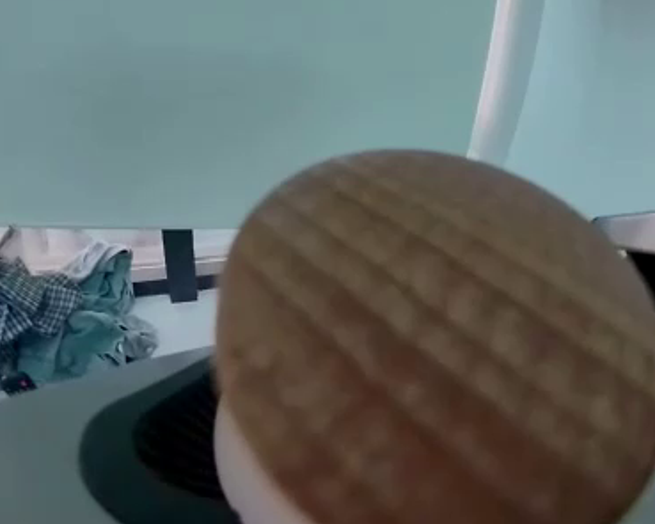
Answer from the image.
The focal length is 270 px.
### does pixel column 441, row 45 sit further than 30 centimeters away from the lens
Yes or no?
Yes.

### What's the z-distance of pixel column 185, row 148 from the camera?
About 49.9 centimeters.

### Which has the lower depth value, pixel column 178, row 340 or pixel column 151, row 25?
Pixel column 151, row 25.

### How far does pixel column 363, row 109 lie from the point of view of this shot?
About 60.0 centimeters.

### Judge whether pixel column 380, row 116 lies more than 130 centimeters away from the camera. Yes or no?
No.

